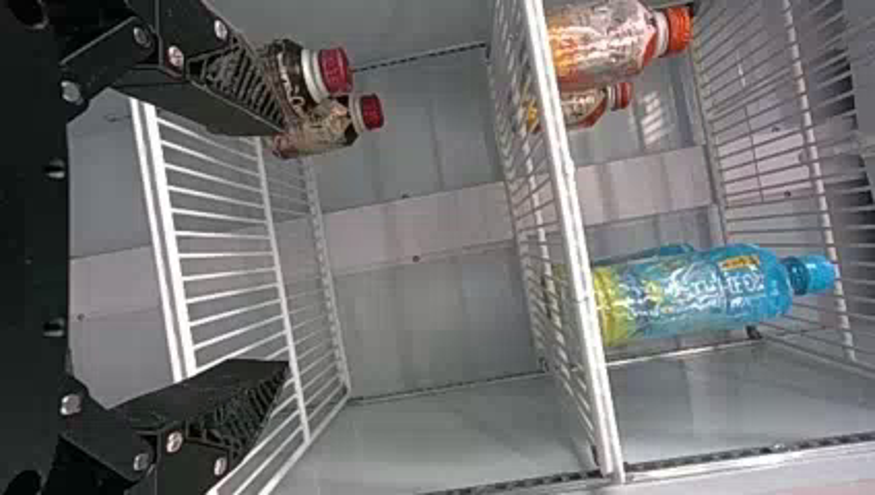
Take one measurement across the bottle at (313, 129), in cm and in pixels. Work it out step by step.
Actual size ≈ 12.9 cm
Endpoints: (266, 142), (379, 111)
Apparent size = sqrt((379 - 266)^2 + (142 - 111)^2) = 117 px
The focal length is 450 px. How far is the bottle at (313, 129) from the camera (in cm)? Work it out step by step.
Depth = focal length * actual size / apparent size = 450 * 12.9 / 117 = 49.6 cm
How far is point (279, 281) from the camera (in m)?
0.476
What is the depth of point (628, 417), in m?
0.438
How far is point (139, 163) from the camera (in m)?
0.688
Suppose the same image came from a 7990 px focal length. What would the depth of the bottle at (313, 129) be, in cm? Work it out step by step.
Depth = focal length * actual size / apparent size = 7990 * 12.9 / 117 = 880.9 cm
